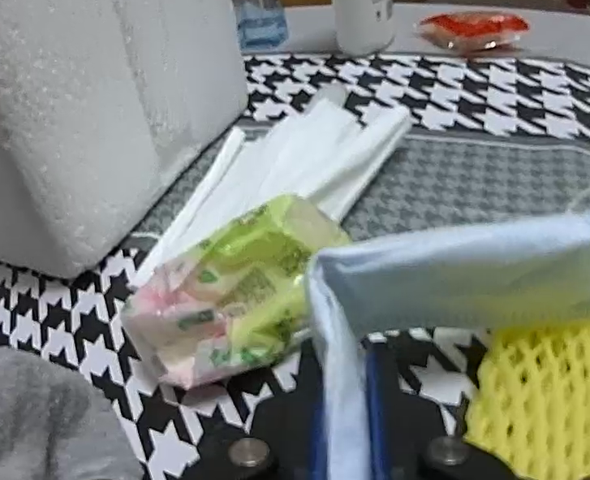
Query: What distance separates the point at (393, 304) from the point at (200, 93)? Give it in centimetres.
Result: 18.7
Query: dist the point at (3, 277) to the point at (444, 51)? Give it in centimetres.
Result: 33.8
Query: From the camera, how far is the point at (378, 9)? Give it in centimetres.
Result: 34.7
